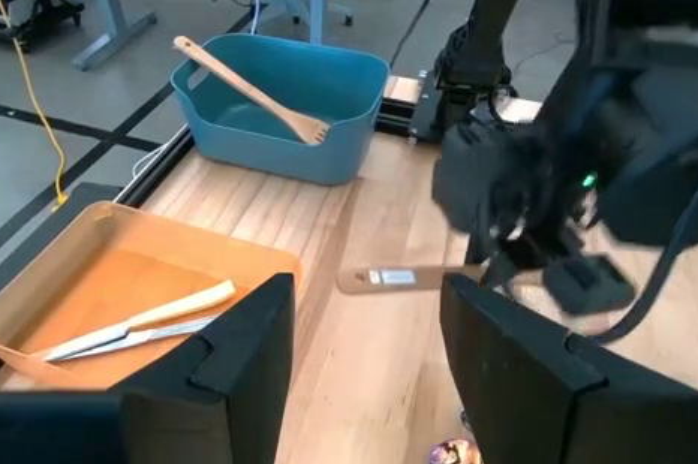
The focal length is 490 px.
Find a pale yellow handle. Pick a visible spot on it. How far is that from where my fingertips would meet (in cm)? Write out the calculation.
Where the fingertips would meet: at (370, 298), depth ≈ 11.0 cm
Pale yellow handle: at (207, 298), depth ≈ 50.9 cm
Ahead = object depth − fingertip depth = 50.9 − 11.0 = 39.9 cm
Right of the fingertips ≈ -13.5 cm
Down from the fingertips ≈ 7.0 cm
Straight-line distance = √(ahead² + right² + down²) = √(39.9² + (-13.5)² + 7.0²) = 42.7 cm
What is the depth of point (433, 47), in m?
2.887
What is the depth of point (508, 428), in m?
0.076
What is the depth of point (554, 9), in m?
3.446
